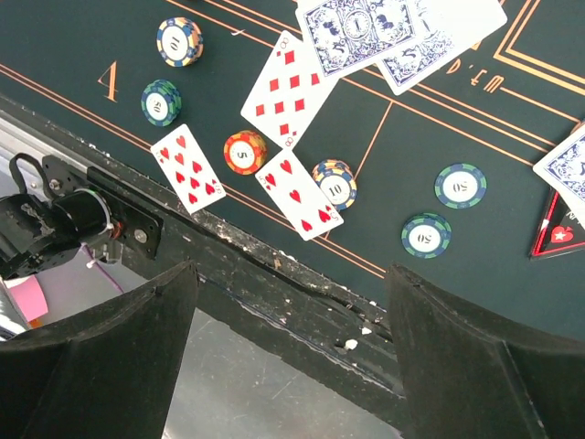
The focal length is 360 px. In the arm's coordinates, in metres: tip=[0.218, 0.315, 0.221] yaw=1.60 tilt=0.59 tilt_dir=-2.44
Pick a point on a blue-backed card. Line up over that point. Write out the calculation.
Blue-backed card: pixel (350, 34)
Where the gripper would land: (378, 160)
Gap right in the image ≈ -0.031 m
Gap up in the image ≈ 0.102 m
Image right, in the arm's axes = (cos(yaw), sin(yaw)) = (cos(1.60), sin(1.60)) = (-0.029, 1.000)
Image up, in the arm's axes = (-sin(yaw), cos(yaw)) = (-1.000, -0.029)
Move = gap right × image right + gap up × image up = -0.031 × (-0.029, 1.000) + 0.102 × (-1.000, -0.029) = (-0.101, -0.034) m
Target = tip + move = (0.218, 0.315) + (-0.101, -0.034) = (0.117, 0.281) m
Distance to move = √((-0.101)² + (-0.034)²) = 0.107 m
Already lined up (within 0.02 m)? 0.107 ≥ 0.02, so no
